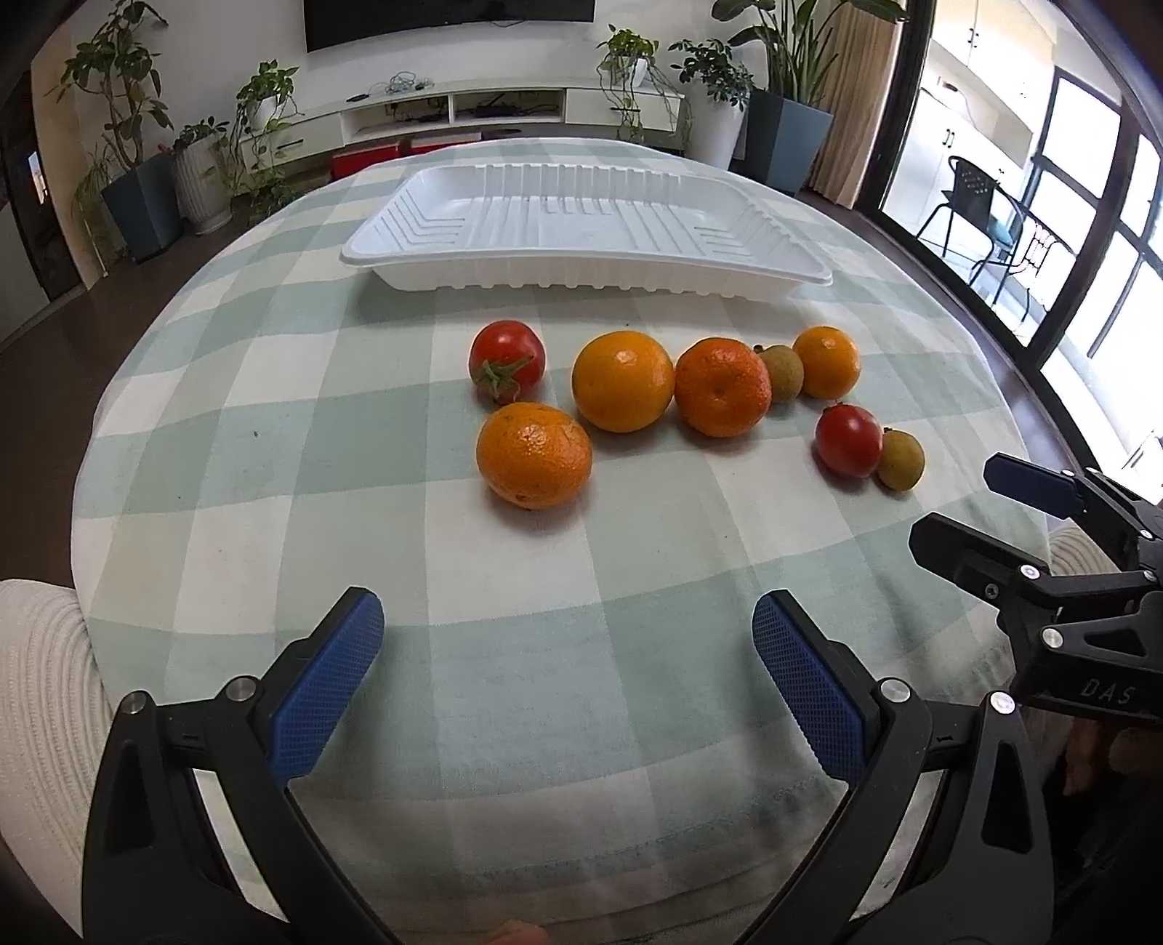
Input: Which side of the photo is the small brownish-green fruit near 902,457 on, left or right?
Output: Right.
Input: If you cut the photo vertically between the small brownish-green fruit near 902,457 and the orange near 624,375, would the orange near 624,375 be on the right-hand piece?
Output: No.
